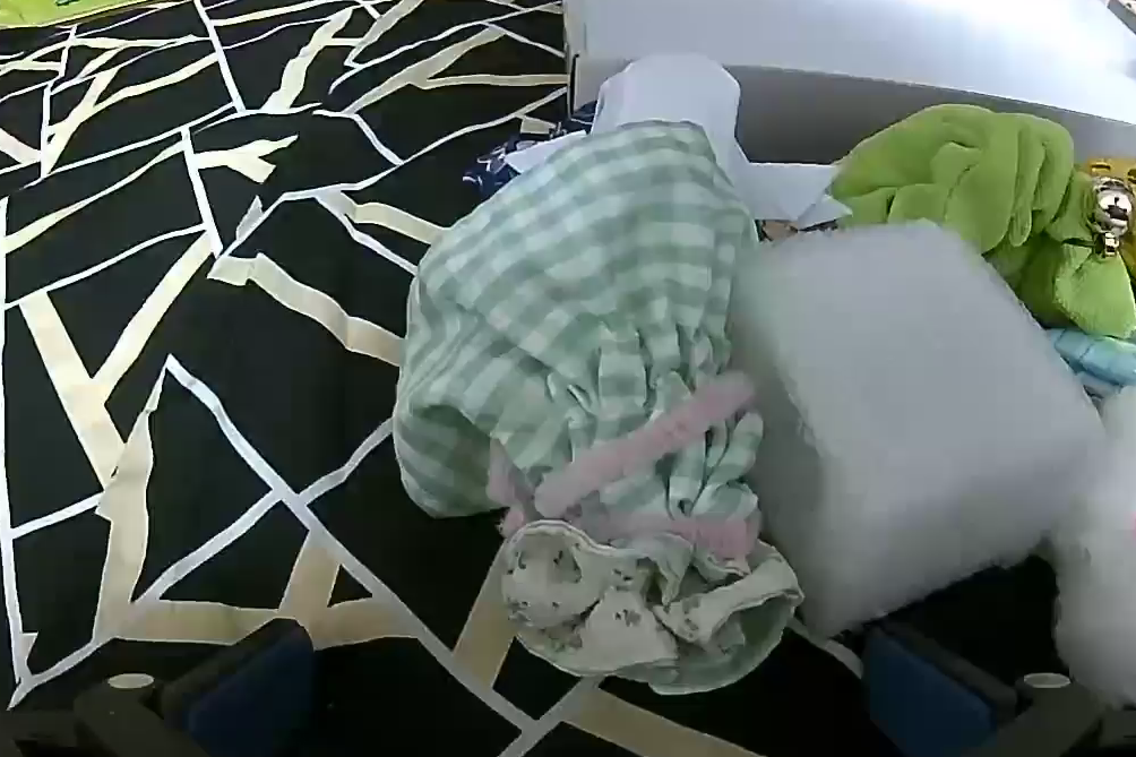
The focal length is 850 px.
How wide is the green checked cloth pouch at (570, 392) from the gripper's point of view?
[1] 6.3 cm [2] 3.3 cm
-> 1
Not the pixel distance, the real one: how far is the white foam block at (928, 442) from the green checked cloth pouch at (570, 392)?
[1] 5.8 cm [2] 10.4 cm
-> 1
